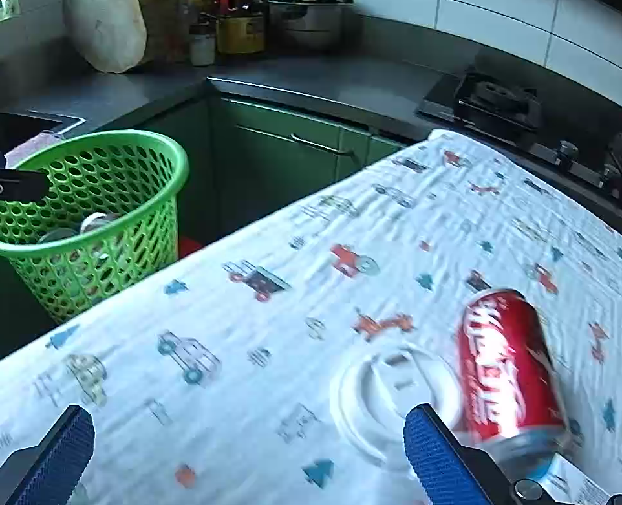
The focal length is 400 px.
the surface at x=121, y=210 or the surface at x=568, y=319 in front: the surface at x=568, y=319
the surface at x=557, y=238 distance from lens: 16 in
the surface at x=456, y=15 vs the surface at x=369, y=357 closest: the surface at x=369, y=357
the surface at x=508, y=421 distance to camera: 7 in
the surface at x=324, y=471 depth: 8 in
real distance the surface at x=456, y=15 to the surface at x=121, y=210: 40 in
